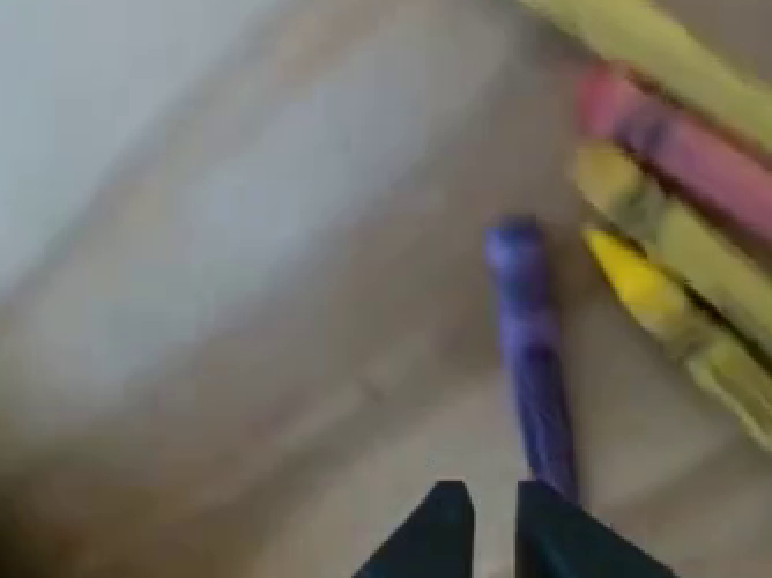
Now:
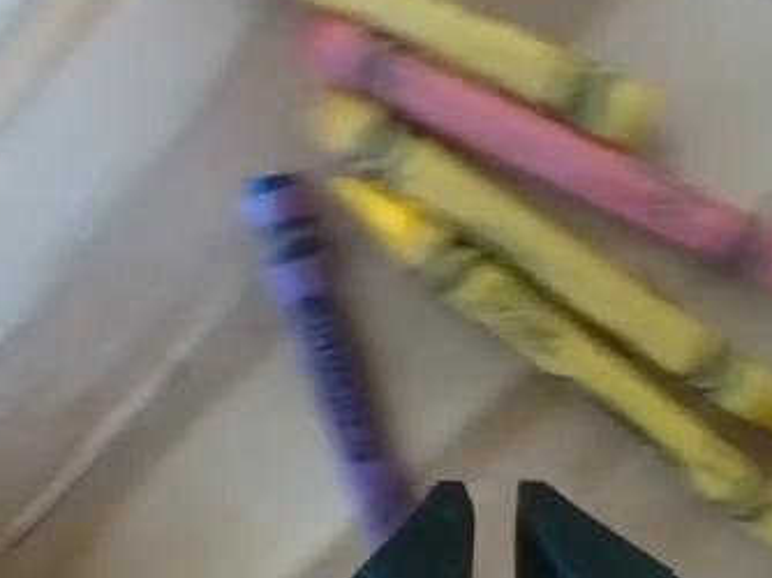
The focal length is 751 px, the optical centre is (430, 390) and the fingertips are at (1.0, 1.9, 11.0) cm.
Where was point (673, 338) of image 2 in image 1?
out of view
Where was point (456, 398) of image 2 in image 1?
[659, 457]
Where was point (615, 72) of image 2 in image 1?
out of view
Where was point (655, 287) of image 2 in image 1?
out of view
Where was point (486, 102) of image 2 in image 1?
[758, 177]
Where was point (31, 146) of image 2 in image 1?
[265, 159]
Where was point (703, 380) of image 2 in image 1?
out of view
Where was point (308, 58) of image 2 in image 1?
[569, 103]
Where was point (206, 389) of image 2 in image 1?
[406, 411]
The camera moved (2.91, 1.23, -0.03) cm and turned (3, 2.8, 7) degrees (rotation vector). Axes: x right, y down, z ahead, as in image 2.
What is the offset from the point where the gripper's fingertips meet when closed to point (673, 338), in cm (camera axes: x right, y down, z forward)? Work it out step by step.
Match in image 1: out of view, so can't triangulate
Estimated depth ≈ 11.4 cm
Right of the camera = (x − centre x) × depth ÷ focal length = (673 − 430) × 11.4 ÷ 751 = 3.7 cm
Down from the camera = (y − centre y) × depth ÷ focal length = (338 − 390) × 11.4 ÷ 751 = -0.8 cm
Offset = (right, down, depth) − fingertips = (3.7, -0.8, 11.4) − (1.0, 1.9, 11.0) = (2.7, -2.7, 0.4) cm
Is that point where the fingertips would close? no
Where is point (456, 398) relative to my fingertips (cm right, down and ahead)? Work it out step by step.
Match in image 1: (659, 457)
Lens distortion: small
Without the rotation = (659, 457) rotated by (-3, -2.8, -7) degrees = (629, 470)
Parallax in x = 629 − 456 = 173 px
Pixels from centre = 629 − 430 = 199 px
Depth = (focal length × move right − pixels from centre × move ahead) ÷ parallax = (751 × 2.91 − 199 × (-0.03)) ÷ 173 = (2185.41 − (-5.97)) ÷ 173 = 2191.38 ÷ 173 = 12.7 cm
Right of the camera = (x − centre x) × depth ÷ focal length = (456 − 430) × 12.7 ÷ 751 = 0.4 cm
Down from the camera = (y − centre y) × depth ÷ focal length = (398 − 390) × 12.7 ÷ 751 = 0.1 cm
Offset = (right, down, depth) − fingertips = (0.4, 0.1, 12.7) − (1.0, 1.9, 11.0) = (-0.6, -1.8, 1.7) cm
Is that point where the fingertips would close? no
